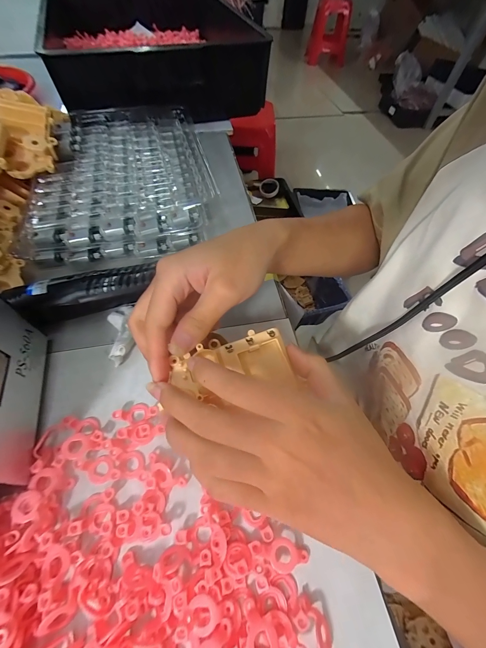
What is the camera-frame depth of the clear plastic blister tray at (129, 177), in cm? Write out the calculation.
Opposite edges: (30, 195), (217, 193)
Real span across the view ≈ 23.6 cm
Apparent span = √((217 − 30)² + (195 − 193)²) = 187 px
Focal length ≈ 270 px
Depth = focal length × real span ÷ apparent span = 270 × 23.6 ÷ 187 = 34.1 cm
